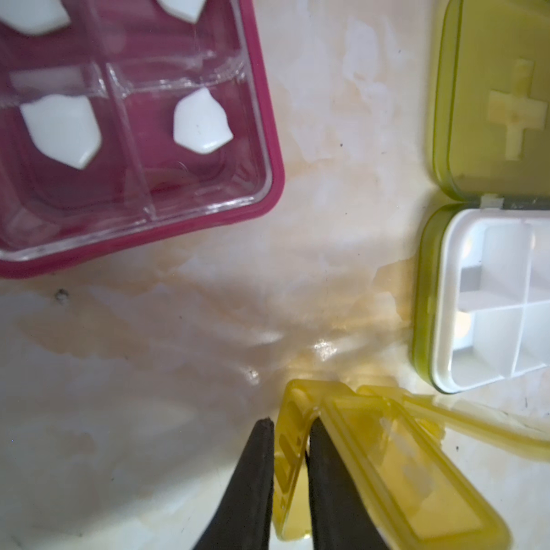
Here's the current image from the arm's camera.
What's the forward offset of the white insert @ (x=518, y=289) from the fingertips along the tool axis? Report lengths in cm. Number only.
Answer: 4
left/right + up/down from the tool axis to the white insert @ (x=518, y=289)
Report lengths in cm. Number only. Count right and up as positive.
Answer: (9, 3)
